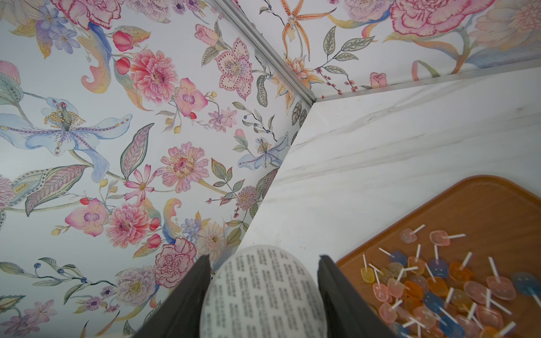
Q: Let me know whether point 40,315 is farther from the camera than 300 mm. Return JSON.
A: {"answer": true}
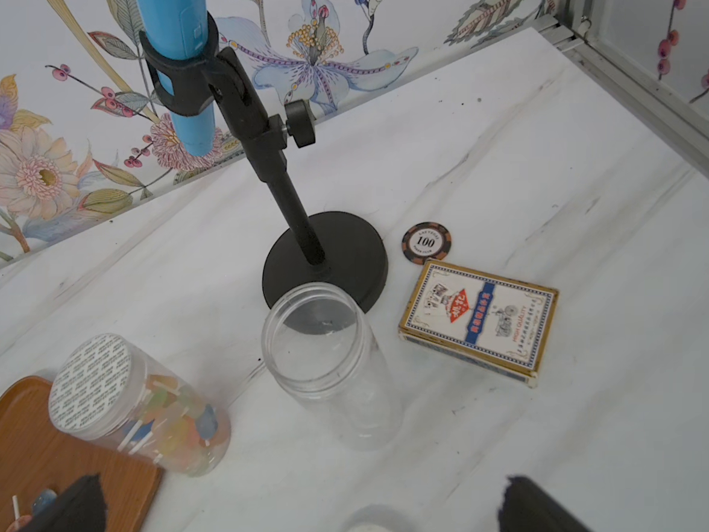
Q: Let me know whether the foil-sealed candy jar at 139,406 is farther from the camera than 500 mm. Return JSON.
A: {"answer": false}
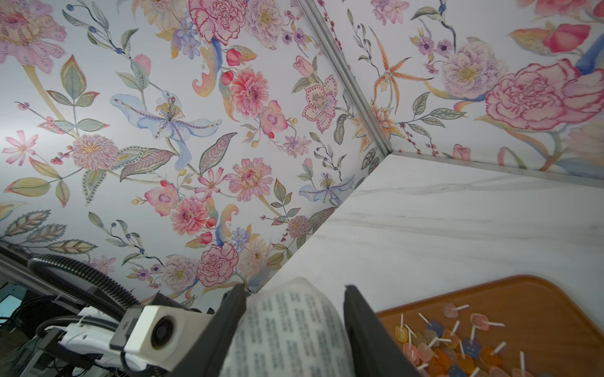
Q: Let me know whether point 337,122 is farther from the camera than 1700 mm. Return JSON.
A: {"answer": false}
